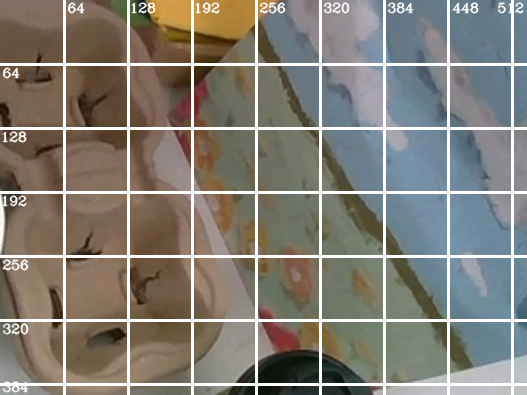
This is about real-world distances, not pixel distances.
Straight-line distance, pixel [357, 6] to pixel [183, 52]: sixteen centimetres.
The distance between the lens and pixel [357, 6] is thirty centimetres.
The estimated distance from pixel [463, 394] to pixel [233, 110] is twenty-nine centimetres.
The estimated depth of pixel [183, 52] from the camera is forty-three centimetres.
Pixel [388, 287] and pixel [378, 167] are six centimetres apart.
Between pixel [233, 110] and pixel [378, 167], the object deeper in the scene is pixel [233, 110].
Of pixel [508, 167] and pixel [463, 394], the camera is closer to pixel [508, 167].
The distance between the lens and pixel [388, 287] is thirty-four centimetres.
